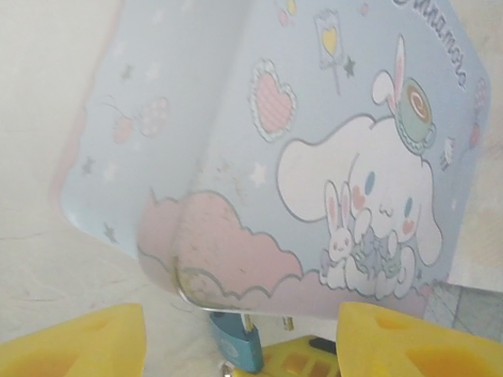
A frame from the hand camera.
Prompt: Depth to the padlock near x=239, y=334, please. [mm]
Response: Somewhere near 183 millimetres.

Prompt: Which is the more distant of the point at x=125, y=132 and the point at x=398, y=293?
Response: The point at x=398, y=293 is farther.

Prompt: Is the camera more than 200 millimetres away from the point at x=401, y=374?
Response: Nope.

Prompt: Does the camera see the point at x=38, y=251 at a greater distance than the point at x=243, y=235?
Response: Yep.

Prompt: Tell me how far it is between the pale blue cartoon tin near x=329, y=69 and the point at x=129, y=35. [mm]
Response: Around 65 millimetres, point to point.

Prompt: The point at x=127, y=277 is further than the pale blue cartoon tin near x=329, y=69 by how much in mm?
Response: It's 50 millimetres deeper.

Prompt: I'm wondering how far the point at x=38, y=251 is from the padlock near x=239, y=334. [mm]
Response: About 90 millimetres apart.

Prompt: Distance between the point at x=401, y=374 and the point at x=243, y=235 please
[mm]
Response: Somewhere around 46 millimetres.

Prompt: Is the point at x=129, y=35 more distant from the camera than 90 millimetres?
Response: Yep.

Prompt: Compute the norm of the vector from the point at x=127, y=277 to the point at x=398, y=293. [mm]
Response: 107 millimetres

